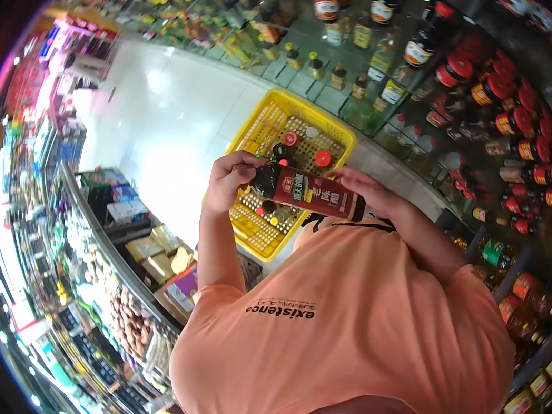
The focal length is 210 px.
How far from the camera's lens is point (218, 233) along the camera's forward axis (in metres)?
0.380

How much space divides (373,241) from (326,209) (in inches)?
4.78

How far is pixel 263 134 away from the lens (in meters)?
0.908

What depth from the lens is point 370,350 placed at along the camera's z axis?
0.169 m

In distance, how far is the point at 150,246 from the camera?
169.2 cm

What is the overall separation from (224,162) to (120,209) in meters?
2.093

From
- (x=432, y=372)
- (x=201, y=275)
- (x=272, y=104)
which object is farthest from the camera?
(x=272, y=104)

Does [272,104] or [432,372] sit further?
[272,104]

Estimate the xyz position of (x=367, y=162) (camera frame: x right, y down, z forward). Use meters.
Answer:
(0.649, -0.325, 1.398)

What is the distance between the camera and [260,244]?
850mm

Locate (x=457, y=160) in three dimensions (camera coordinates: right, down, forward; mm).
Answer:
(853, -231, 717)

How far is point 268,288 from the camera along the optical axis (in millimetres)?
290

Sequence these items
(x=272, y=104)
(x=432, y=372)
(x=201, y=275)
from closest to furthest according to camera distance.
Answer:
(x=432, y=372) < (x=201, y=275) < (x=272, y=104)

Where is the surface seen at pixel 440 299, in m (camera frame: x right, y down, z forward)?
(0.207, 0.120, 0.191)

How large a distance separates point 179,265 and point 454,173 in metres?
1.959

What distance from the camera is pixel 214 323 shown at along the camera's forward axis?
0.839 feet

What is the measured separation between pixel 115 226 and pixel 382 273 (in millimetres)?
2169

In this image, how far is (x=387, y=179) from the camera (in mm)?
1538

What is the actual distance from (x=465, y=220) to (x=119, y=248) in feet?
8.807

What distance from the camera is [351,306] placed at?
0.763 ft

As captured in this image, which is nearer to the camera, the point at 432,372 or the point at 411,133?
the point at 432,372

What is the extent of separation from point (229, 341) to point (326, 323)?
4.62 inches
